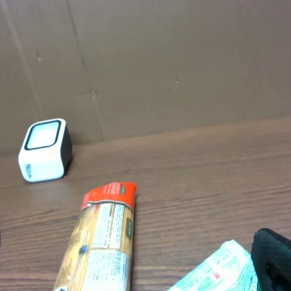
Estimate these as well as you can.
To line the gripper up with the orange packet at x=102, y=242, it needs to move 1.2 inches left.
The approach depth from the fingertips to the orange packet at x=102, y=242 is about 6.1 inches.
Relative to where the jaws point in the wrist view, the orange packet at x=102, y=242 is 6.1 inches down.
